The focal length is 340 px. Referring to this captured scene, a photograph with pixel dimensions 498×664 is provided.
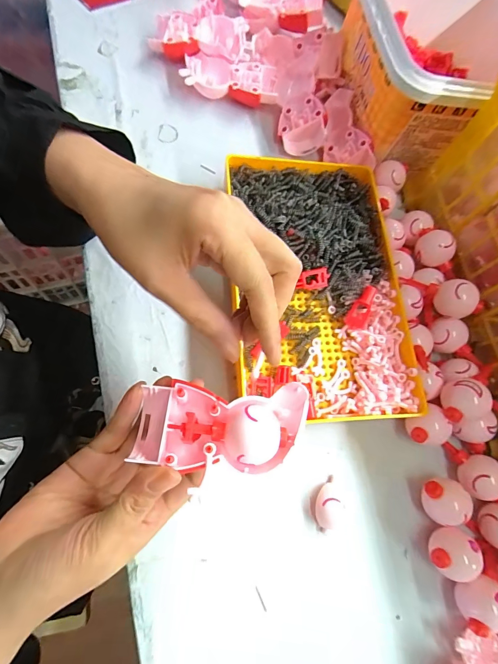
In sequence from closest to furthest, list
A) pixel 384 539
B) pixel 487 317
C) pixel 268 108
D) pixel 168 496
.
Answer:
pixel 168 496, pixel 384 539, pixel 487 317, pixel 268 108

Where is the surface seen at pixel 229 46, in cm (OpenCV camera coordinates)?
(-2.1, -30.7, 36.8)

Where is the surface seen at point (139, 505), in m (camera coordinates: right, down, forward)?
(-0.058, 0.092, 0.182)

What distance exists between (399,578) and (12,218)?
1.406 feet

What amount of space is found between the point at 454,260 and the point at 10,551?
405mm

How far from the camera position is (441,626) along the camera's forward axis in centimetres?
25.9

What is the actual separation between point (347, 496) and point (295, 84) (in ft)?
1.442

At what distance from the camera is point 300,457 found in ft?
0.906

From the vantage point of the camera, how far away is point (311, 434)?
281 millimetres

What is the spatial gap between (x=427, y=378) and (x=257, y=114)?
1.111 ft

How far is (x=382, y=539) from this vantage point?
10.68 inches

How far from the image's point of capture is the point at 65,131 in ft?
0.720

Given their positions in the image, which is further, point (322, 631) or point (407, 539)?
point (407, 539)

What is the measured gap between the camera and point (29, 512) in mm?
197

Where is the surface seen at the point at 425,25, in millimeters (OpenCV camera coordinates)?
(214, -370, 413)

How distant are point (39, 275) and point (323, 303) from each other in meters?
0.834

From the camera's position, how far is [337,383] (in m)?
0.290

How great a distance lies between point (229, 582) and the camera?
243 millimetres

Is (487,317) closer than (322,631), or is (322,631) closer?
(322,631)

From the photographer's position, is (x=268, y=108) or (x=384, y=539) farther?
(x=268, y=108)

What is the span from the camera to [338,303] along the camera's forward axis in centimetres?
30.9

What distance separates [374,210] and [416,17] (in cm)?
28.0

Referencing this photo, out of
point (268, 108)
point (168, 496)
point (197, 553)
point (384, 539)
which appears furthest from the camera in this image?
point (268, 108)
